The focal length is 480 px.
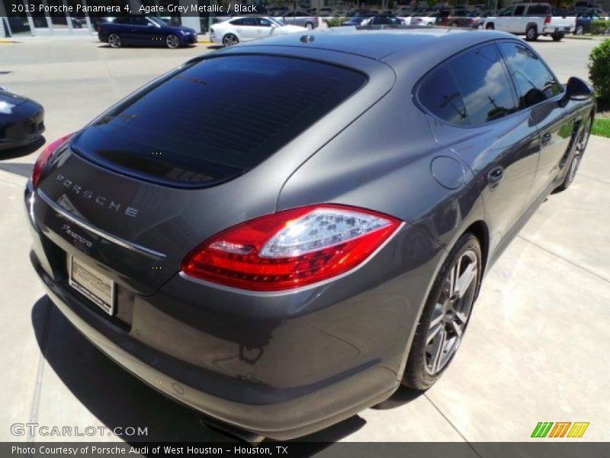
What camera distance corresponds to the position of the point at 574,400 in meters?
2.37

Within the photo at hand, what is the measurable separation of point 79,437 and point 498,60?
3.02 meters

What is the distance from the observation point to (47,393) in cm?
234

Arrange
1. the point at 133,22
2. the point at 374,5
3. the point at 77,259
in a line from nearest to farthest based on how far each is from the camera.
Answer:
the point at 77,259, the point at 133,22, the point at 374,5

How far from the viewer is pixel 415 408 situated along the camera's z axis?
7.59ft

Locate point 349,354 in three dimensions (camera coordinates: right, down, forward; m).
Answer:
(0.16, 0.45, 1.71)

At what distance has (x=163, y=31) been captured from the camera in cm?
2097

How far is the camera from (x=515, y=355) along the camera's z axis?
2.65 meters

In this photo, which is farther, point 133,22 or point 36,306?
point 133,22

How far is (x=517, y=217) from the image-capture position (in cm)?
313

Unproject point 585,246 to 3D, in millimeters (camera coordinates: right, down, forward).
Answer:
(2249, 137, 3852)

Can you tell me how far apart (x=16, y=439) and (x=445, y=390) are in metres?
2.01

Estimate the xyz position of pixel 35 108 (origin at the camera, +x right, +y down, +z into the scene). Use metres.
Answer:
(-3.37, -1.51, 6.02)

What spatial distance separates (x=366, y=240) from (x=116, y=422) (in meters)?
1.46

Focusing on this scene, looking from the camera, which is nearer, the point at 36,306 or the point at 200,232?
the point at 200,232

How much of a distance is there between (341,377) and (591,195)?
4.24 m

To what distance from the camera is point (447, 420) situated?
2.25 meters

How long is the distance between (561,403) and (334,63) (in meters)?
1.96

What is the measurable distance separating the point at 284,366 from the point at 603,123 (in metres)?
8.51

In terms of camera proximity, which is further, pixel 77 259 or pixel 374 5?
pixel 374 5

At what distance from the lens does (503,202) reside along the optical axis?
2.62 metres

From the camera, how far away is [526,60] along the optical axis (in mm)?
3355

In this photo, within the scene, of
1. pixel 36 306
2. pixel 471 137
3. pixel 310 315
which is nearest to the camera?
pixel 310 315
